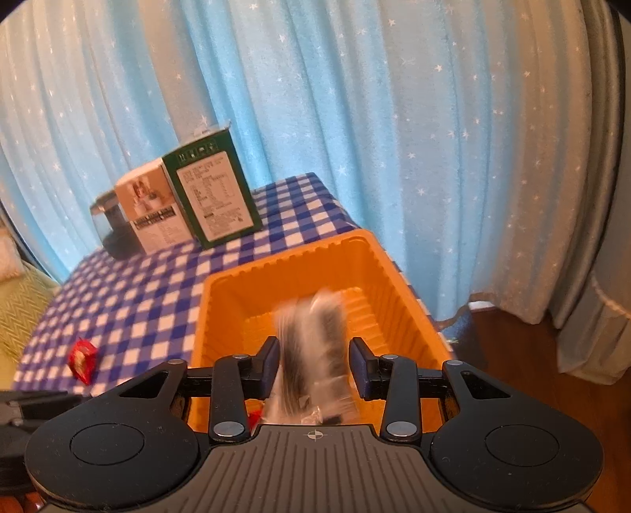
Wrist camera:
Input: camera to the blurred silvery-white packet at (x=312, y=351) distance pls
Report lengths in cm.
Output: Looks like 13.4 centimeters.
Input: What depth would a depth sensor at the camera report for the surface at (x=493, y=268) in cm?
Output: Depth: 103.5 centimeters.
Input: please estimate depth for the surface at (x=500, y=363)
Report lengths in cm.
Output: Somewhere near 96.5 centimeters.
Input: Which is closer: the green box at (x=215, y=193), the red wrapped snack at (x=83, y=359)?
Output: That's the red wrapped snack.
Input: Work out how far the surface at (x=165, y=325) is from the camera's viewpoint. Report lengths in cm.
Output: Close to 40.4 centimeters.
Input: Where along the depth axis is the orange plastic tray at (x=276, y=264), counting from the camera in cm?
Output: Its depth is about 35.4 centimeters.
